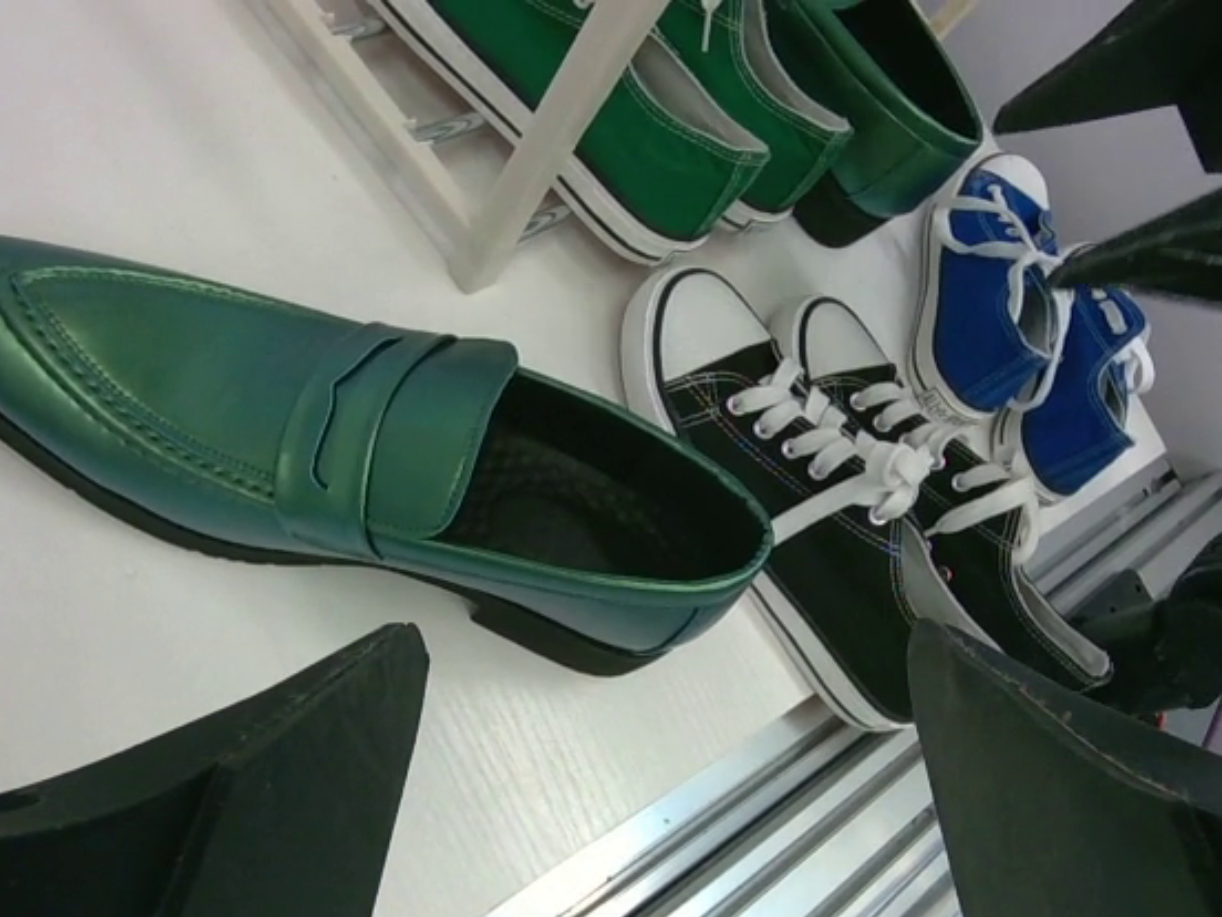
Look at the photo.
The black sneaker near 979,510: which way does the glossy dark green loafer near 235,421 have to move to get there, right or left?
Right
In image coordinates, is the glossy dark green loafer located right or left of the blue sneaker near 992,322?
Left
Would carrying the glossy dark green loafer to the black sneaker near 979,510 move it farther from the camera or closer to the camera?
Farther
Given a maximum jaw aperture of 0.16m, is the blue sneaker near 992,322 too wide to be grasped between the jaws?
No
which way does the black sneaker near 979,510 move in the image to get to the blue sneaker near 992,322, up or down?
Up
